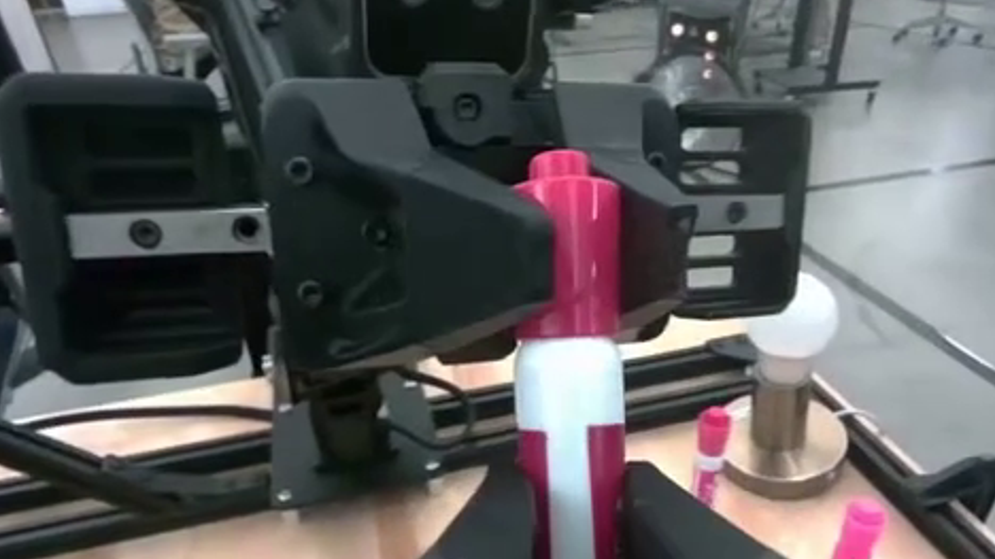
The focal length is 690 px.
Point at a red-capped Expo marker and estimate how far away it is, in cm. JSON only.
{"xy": [570, 364], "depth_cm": 9.6}
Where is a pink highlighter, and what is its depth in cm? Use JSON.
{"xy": [862, 523], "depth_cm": 32.9}
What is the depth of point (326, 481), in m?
0.499
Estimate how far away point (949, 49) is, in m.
5.161
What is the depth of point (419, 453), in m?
0.519
